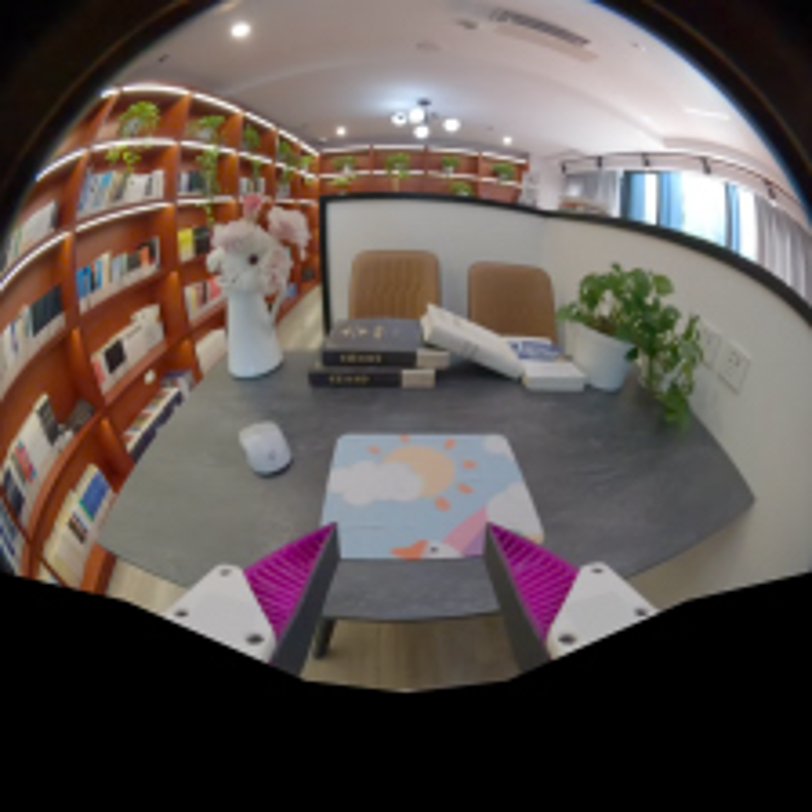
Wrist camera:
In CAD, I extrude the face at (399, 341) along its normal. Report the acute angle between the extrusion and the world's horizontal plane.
around 87°
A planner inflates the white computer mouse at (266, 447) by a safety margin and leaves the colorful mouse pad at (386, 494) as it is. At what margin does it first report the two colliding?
around 6.3 centimetres
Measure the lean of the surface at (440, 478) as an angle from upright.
around 89°
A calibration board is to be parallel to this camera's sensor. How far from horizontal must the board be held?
around 56°
